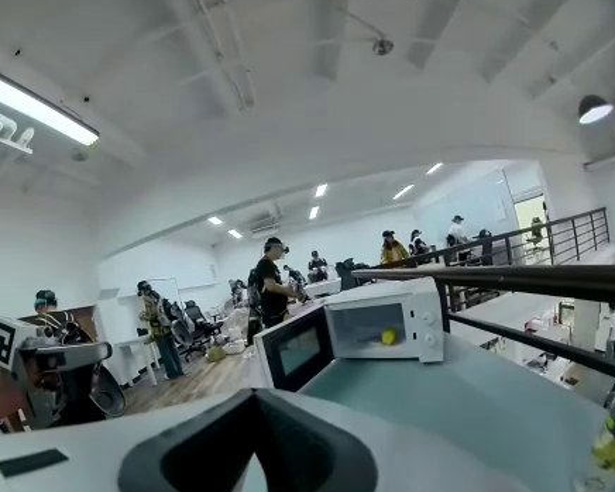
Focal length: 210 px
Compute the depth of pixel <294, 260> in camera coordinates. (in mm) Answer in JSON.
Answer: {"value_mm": 5287}
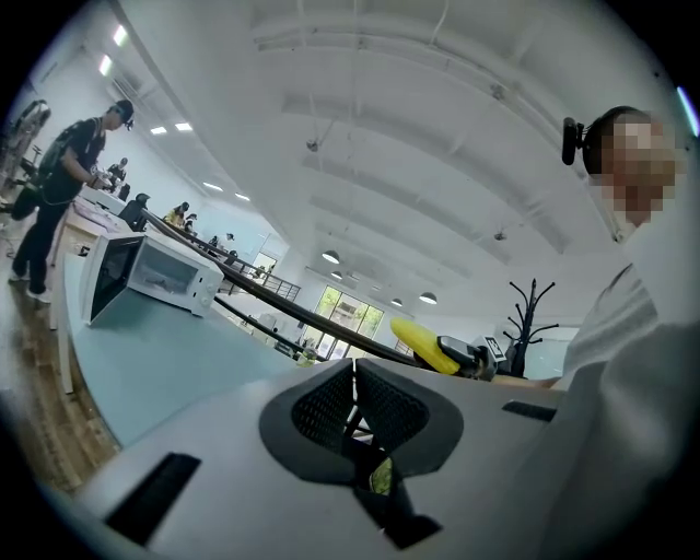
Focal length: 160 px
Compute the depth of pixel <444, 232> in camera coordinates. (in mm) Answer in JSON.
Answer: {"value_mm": 3510}
